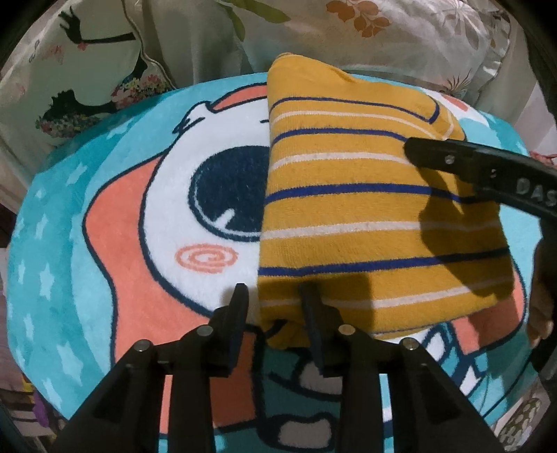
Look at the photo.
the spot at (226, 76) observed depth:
29 cm
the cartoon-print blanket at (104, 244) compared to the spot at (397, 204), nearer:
the spot at (397, 204)
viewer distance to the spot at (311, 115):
12 cm
